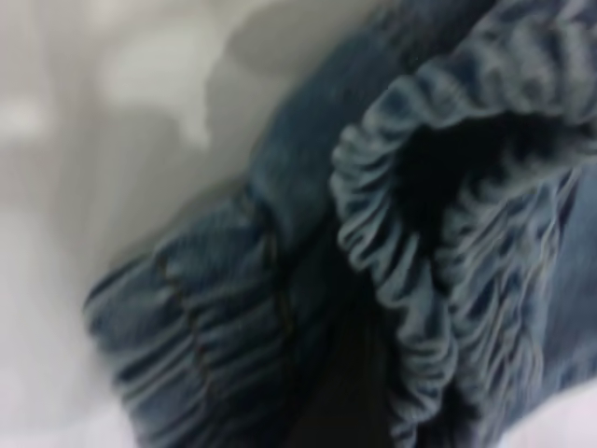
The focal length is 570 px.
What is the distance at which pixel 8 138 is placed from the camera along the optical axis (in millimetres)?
106

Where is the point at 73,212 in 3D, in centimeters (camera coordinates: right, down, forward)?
(-4.7, -0.4, 11.6)

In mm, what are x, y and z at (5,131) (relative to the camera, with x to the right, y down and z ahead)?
(-55, -18, 105)

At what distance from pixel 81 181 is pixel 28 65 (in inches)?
0.92

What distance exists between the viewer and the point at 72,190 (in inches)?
4.52

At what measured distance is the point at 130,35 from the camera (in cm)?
11.1

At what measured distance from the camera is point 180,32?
116mm

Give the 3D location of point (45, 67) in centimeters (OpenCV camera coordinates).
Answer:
(-4.7, -3.0, 10.5)

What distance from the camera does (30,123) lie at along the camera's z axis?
10.7 cm

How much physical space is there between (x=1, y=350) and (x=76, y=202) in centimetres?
3.4

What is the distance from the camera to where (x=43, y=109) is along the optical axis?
107 millimetres

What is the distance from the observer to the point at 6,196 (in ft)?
0.36

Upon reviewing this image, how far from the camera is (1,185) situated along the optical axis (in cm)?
10.8

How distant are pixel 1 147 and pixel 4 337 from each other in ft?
0.13

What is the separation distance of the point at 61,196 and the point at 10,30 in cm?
3.1

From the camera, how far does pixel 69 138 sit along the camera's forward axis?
11.1 centimetres
